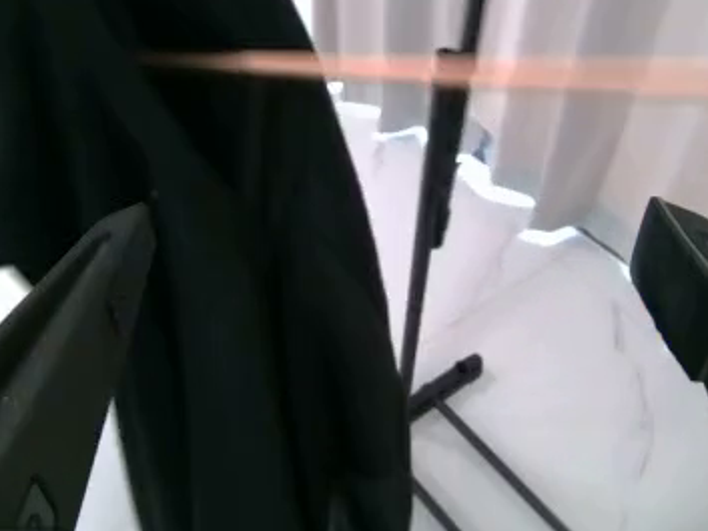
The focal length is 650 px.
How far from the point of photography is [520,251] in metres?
1.538

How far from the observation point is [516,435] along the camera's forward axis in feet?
4.016

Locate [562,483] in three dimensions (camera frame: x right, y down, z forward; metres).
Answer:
(0.368, 0.386, 1.163)

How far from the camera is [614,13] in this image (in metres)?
1.196

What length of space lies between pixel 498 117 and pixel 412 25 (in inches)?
12.88

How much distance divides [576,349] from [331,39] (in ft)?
3.597

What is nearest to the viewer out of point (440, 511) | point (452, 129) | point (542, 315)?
point (452, 129)

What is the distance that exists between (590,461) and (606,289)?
42.9cm

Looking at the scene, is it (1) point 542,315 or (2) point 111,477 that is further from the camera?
(1) point 542,315

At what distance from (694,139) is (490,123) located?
0.510 meters

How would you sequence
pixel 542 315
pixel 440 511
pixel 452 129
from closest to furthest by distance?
1. pixel 452 129
2. pixel 440 511
3. pixel 542 315

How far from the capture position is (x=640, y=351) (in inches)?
53.28

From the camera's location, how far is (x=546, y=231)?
1558mm

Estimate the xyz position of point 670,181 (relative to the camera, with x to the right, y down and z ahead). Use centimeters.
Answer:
(64.9, -17.3, 132.4)

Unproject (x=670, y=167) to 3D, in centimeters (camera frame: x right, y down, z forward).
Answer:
(64.1, -19.9, 130.8)

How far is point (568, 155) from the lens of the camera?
142.0 cm

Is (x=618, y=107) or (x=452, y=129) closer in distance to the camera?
(x=452, y=129)

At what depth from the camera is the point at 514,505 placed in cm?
113.1

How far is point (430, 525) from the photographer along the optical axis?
1107mm

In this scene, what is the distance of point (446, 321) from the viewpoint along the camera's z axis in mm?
1397

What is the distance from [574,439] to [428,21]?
1.050 m

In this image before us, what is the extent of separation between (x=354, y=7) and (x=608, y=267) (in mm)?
938

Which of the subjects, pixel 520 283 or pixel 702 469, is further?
pixel 520 283
